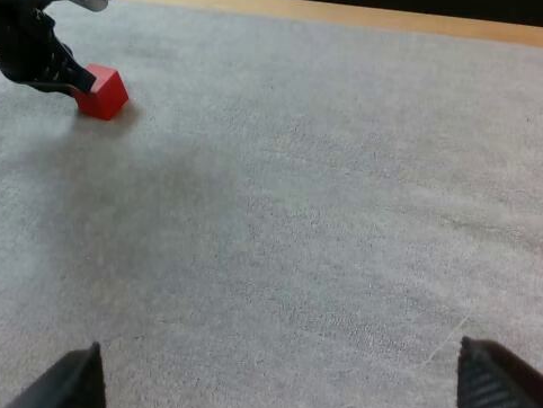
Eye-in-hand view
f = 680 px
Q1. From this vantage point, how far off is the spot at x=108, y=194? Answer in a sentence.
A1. It's roughly 64.8 centimeters from the lens.

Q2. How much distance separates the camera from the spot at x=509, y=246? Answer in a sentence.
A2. The camera is 52.3 centimeters from the spot at x=509, y=246.

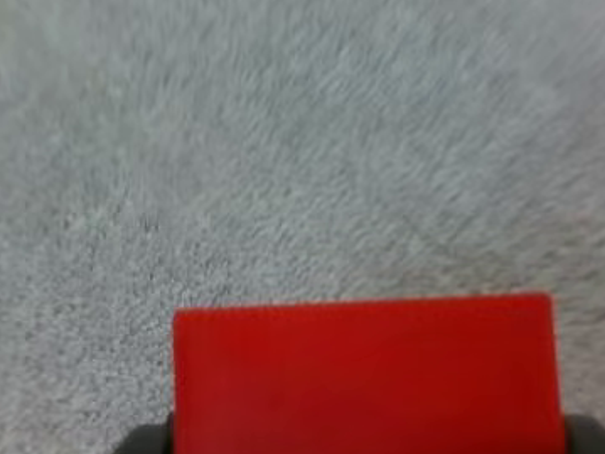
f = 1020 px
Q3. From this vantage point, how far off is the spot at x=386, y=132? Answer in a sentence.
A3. It's roughly 26.4 centimeters from the lens.

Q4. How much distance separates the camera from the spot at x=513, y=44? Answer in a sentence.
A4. The camera is 26.9 centimeters from the spot at x=513, y=44.

